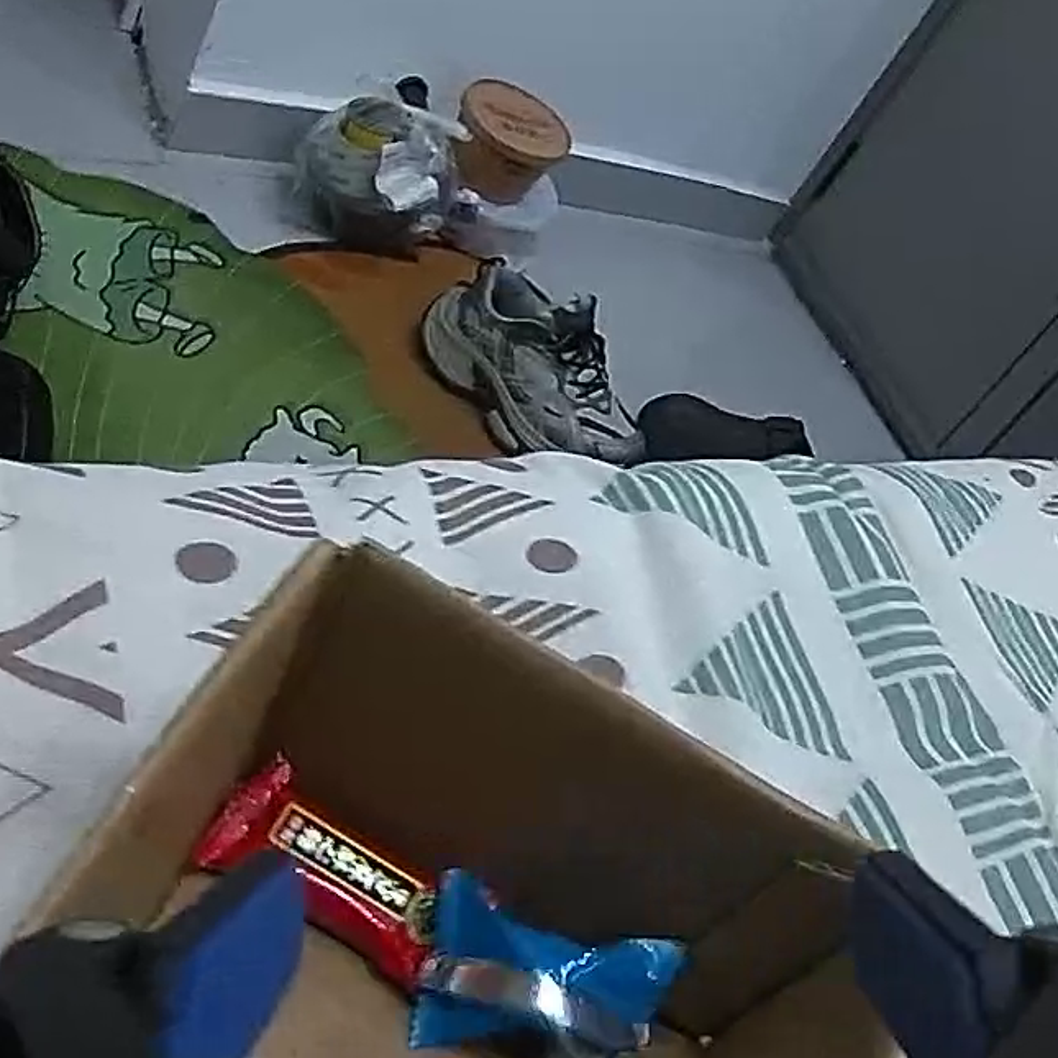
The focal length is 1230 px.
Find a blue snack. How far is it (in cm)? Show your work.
Position in the image: (496, 973)
Endpoints: (430, 956), (649, 1030)
Size in the image = √((649 − 430)² + (1030 − 956)²) = 231 px
True size ≈ 5.7 cm
Depth = focal length × true size / size in the image = 1230 × 5.7 / 231 = 30.4 cm
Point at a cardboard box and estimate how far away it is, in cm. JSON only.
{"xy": [424, 720], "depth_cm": 28.0}
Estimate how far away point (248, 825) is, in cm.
29.0
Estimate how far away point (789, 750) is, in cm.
42.5
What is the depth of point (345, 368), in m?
1.149
